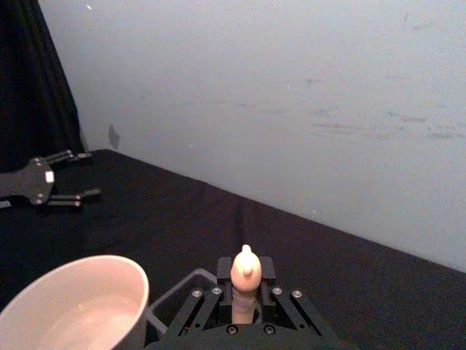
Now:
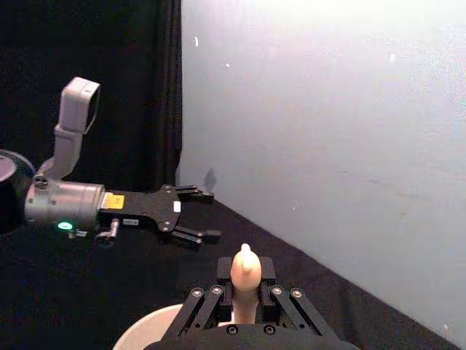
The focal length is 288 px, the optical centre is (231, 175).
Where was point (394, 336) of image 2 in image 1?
[275, 231]
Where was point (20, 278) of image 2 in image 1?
out of view
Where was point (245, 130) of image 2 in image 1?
[128, 77]
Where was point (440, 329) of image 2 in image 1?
[312, 215]
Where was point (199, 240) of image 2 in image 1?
[78, 203]
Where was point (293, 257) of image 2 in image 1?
[197, 190]
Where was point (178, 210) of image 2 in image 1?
[51, 180]
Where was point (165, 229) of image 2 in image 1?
[39, 202]
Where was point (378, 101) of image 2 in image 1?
[231, 26]
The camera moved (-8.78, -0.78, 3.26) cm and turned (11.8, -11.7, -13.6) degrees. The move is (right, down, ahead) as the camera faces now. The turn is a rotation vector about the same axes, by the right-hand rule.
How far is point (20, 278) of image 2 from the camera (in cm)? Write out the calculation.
Match in image 1: out of view, so can't triangulate
Depth ≈ 42.2 cm
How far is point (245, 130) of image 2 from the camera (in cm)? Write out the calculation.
Match in image 1: (128, 77)
Lens distortion: small
Corrected for the turn = (128, 77) rotated by (-11.8, 11.7, 13.6) degrees = (210, 129)
Shift in x = 210 − 245 = -35 px
Pixels from centre = 210 − 231 = -21 px
Depth = (focal length × move right − pixels from centre × move ahead) / shift = (288 × (-8.78) − (-21) × 3.26) / (-35) = (-2528.64 − (-68.46)) / (-35) = -2460.18 / (-35) = 70.3 cm
